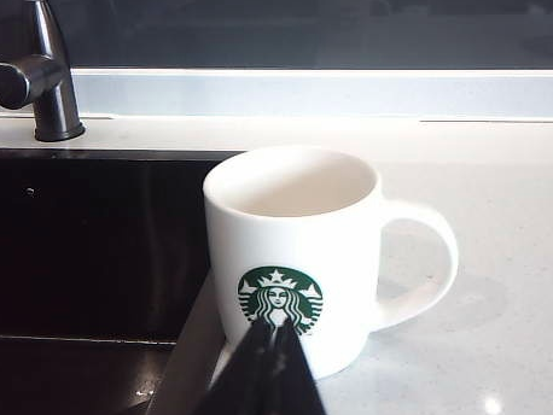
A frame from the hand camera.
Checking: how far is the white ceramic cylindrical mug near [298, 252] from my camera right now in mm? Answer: 229
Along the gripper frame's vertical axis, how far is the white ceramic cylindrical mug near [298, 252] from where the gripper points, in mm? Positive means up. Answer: -82
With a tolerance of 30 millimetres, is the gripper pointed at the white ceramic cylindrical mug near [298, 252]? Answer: No.
